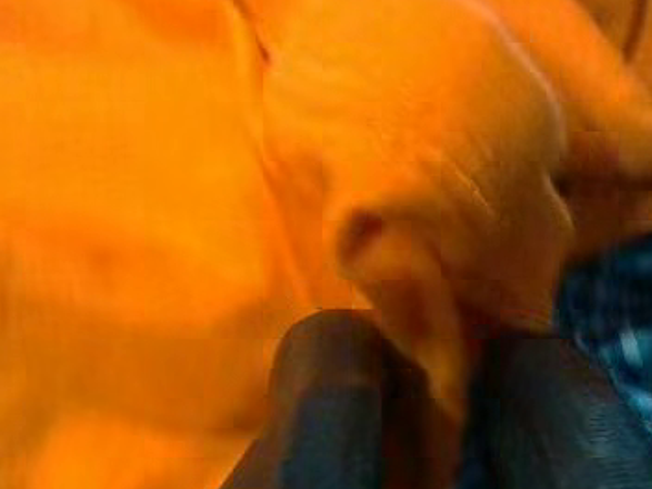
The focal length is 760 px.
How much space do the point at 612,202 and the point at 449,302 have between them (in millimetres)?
65

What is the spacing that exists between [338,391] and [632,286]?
3.24 inches

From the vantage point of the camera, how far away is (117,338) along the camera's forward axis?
0.348 ft

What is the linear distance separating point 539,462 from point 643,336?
74 mm

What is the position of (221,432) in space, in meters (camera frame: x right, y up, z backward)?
(-0.015, -0.026, -0.104)

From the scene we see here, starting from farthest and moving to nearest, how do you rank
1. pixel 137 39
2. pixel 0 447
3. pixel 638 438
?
pixel 137 39 → pixel 0 447 → pixel 638 438

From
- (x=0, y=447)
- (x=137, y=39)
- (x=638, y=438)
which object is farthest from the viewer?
(x=137, y=39)

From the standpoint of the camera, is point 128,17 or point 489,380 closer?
point 489,380

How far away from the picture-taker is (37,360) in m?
0.11

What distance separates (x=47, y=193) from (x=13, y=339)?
22mm

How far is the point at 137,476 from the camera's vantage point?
102 millimetres

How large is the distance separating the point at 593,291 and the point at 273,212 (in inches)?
2.43

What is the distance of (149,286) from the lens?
108 millimetres

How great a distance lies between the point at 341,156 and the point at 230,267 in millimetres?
39

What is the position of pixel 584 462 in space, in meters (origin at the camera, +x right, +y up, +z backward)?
(0.022, -0.019, -0.062)

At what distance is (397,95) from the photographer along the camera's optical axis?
7.2 cm

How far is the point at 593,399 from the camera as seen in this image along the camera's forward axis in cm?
6.8

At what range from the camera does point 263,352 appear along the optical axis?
0.343 ft

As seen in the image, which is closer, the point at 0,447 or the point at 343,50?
the point at 343,50

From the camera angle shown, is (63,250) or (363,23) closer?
(363,23)

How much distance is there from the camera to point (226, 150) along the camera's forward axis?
0.12 meters

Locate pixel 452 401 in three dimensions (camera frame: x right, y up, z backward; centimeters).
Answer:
(1.5, -1.8, -8.6)

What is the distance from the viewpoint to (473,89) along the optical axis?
0.07 m
